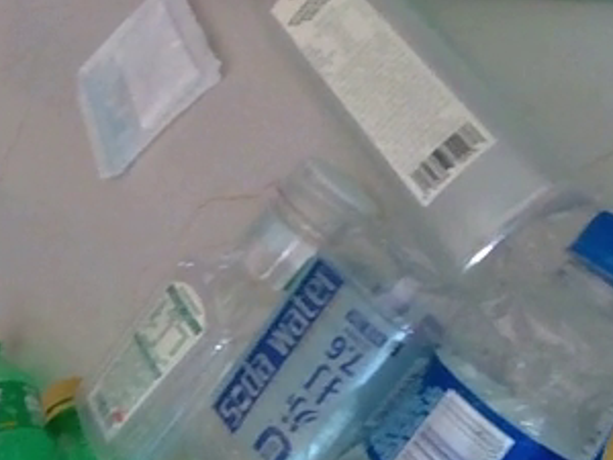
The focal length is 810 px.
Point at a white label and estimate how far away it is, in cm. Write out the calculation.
Pixel: (413, 119)
Edge pixels: (344, 107), (409, 47)
Apparent span = √((409 - 344)² + (107 - 47)²) = 88 px
Actual span ≈ 3.2 cm
Depth = focal length × actual span / apparent span = 810 × 3.2 / 88 = 29.5 cm
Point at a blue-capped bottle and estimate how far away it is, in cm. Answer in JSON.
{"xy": [473, 446], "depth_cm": 24.3}
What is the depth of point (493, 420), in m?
0.242
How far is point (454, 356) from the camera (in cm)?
25.9
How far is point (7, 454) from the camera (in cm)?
42.3
